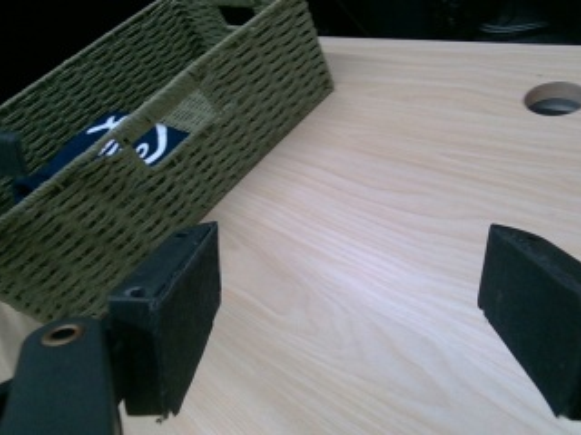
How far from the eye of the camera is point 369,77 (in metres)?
0.459

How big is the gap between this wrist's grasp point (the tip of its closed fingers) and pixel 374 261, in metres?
0.191

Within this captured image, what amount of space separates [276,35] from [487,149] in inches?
9.09

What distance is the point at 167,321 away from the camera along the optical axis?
70 mm

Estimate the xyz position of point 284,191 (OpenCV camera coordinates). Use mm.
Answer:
(-5, -26, 384)

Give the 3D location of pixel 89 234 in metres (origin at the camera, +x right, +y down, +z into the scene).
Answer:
(-0.164, 0.014, 0.330)

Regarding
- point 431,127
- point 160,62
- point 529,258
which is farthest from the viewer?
point 160,62

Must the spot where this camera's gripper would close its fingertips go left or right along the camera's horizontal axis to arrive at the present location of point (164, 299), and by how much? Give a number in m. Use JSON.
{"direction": "left", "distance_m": 0.037}

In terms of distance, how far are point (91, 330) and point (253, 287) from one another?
258mm

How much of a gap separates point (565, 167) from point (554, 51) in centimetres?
16.0

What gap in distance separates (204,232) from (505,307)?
0.072 meters

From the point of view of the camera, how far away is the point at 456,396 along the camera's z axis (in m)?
0.219

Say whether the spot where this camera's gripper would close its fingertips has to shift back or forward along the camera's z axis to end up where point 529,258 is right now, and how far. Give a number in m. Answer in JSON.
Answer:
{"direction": "back", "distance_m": 0.033}

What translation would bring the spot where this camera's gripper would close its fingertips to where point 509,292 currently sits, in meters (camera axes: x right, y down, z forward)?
(0.034, 0.008, -0.026)

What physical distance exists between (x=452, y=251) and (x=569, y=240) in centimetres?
7.4

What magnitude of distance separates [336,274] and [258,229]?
95mm

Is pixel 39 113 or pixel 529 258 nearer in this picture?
pixel 529 258

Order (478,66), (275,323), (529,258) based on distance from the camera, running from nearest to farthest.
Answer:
1. (529,258)
2. (275,323)
3. (478,66)

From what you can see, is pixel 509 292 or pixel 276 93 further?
pixel 276 93

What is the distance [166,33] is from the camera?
570 mm

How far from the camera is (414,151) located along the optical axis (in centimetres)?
35.4

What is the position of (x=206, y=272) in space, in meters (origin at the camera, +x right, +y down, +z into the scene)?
(-0.019, 0.013, 0.090)

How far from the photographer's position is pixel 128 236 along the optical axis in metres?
0.352

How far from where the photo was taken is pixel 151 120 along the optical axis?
0.336 m

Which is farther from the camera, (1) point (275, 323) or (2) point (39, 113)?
(2) point (39, 113)

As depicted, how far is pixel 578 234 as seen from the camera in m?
0.251

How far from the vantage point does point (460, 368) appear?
0.744 feet
